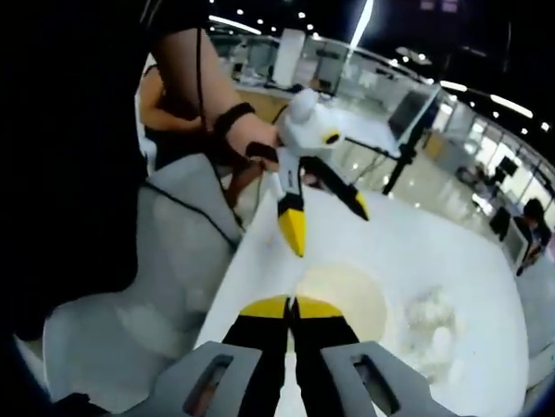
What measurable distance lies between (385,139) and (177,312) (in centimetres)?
67.6

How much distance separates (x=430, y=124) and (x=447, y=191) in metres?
2.115

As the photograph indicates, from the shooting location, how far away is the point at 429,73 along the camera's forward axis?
3163 mm

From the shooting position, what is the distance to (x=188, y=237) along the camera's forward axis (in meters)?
0.273

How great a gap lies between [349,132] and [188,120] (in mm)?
700

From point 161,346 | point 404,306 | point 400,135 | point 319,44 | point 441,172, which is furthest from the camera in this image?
point 319,44

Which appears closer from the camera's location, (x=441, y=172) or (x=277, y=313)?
(x=277, y=313)

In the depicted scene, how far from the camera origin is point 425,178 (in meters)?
2.991

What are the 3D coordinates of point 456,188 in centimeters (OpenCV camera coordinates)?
(406.2, -47.2, 309.1)

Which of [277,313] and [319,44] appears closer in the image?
[277,313]

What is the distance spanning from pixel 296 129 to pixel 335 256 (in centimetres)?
25.1

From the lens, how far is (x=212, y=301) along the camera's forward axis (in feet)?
0.952

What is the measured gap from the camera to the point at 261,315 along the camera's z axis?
8.9 centimetres

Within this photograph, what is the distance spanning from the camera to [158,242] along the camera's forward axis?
0.227m

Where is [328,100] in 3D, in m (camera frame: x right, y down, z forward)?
(0.477, -1.043, 1.647)

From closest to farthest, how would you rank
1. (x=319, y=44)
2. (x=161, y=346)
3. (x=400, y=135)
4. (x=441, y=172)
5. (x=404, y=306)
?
(x=161, y=346)
(x=404, y=306)
(x=400, y=135)
(x=441, y=172)
(x=319, y=44)

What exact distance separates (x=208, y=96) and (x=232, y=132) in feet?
0.252

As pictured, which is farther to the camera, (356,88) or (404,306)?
(356,88)

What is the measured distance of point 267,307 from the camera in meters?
0.097

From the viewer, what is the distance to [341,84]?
189.20 inches

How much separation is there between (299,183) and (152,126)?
0.835 metres

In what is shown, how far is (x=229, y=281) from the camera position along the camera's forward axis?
295mm

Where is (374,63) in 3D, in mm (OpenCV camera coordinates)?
(2688, -4167, 3956)
